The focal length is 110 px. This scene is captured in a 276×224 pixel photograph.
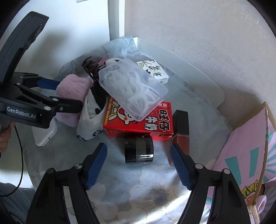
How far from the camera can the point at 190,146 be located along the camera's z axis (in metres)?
0.14

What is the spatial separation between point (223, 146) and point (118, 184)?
0.606ft

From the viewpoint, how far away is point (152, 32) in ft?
0.64

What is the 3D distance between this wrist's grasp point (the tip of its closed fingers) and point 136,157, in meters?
0.02

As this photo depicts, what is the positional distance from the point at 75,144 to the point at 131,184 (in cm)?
9.7

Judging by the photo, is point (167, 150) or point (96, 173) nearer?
point (96, 173)

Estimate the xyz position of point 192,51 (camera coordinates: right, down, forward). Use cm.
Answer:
(10.7, -12.8, 16.0)

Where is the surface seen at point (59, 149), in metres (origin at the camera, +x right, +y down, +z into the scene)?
(-0.121, 0.052, 0.124)

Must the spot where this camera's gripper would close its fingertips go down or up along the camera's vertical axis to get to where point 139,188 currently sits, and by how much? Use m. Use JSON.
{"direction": "down", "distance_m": 0.057}

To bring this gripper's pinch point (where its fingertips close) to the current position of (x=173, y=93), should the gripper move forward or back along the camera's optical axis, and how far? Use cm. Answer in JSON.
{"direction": "forward", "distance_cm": 6.0}

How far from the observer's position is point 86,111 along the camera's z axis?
0.12 m

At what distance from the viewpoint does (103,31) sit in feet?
0.68

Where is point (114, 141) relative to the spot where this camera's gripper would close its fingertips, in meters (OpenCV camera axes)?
(-0.034, -0.001, 0.011)

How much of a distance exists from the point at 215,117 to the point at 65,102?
0.817 ft

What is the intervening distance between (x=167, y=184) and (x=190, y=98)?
158mm

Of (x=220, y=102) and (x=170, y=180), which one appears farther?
(x=220, y=102)

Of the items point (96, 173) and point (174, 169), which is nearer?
point (96, 173)

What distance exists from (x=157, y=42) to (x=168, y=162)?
252 millimetres

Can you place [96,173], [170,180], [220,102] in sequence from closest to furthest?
[96,173] < [170,180] < [220,102]

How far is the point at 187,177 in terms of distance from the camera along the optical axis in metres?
0.06

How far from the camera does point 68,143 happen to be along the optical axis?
131 millimetres

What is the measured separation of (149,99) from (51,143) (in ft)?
0.55

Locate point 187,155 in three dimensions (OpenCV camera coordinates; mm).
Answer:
(45, 36, 84)

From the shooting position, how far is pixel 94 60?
20.5 centimetres

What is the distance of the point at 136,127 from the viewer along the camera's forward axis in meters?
0.12

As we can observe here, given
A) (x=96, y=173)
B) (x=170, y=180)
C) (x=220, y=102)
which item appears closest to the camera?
(x=96, y=173)

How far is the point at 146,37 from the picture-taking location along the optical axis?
0.22m
